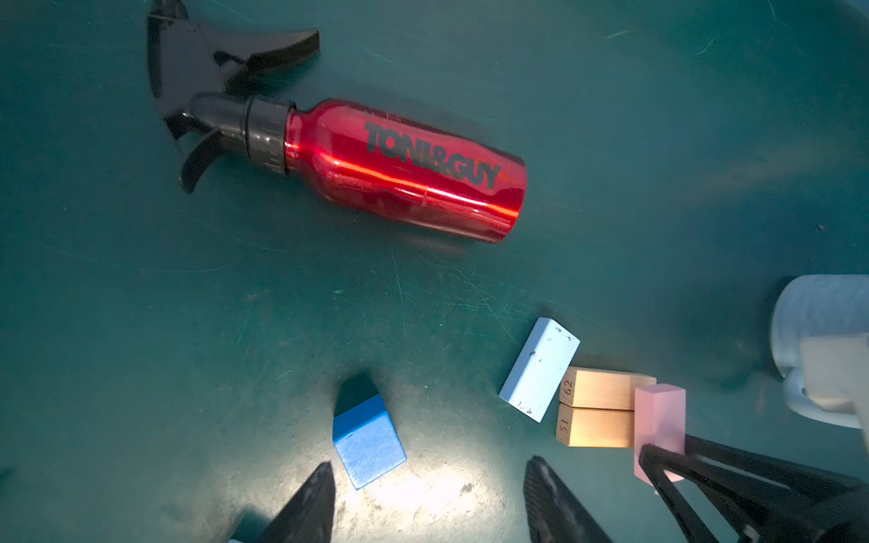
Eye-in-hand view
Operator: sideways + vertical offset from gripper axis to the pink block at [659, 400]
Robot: In the gripper's own frame, pointing the fingers straight at the pink block at [659, 400] calls for a shift of 15.8 cm to the right and 6.3 cm down.
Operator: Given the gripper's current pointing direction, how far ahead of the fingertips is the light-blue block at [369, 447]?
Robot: The light-blue block at [369, 447]: 4.8 cm.
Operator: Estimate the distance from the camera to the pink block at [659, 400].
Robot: Roughly 20.6 cm from the viewpoint.
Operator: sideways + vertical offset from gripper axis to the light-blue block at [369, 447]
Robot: It's 2.9 cm to the left and 4.9 cm down.
